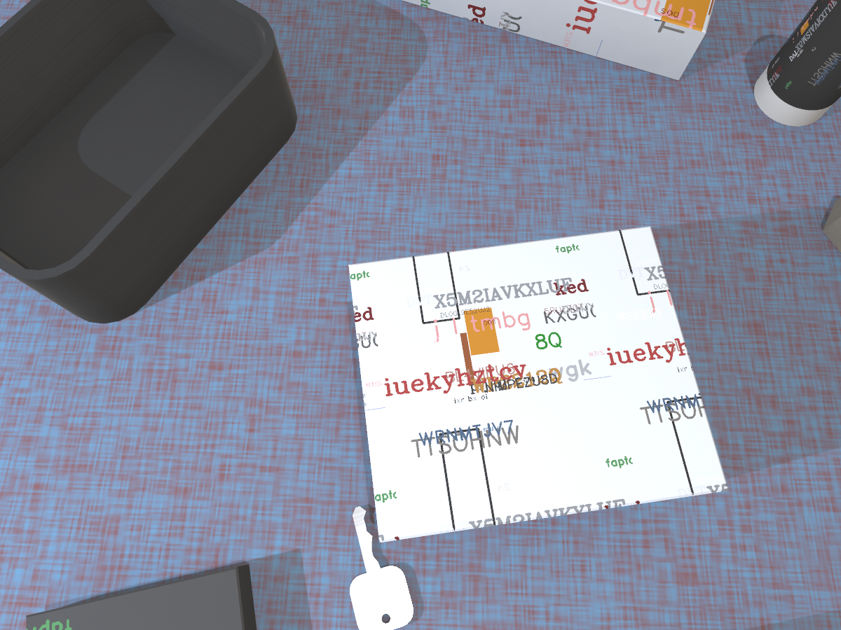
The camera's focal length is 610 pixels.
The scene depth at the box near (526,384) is 23.5cm.
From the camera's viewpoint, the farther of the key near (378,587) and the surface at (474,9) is the surface at (474,9).
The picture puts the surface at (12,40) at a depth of 32.0cm.
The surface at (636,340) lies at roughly 24.1cm from the camera.
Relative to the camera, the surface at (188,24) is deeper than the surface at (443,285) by 11.6cm.
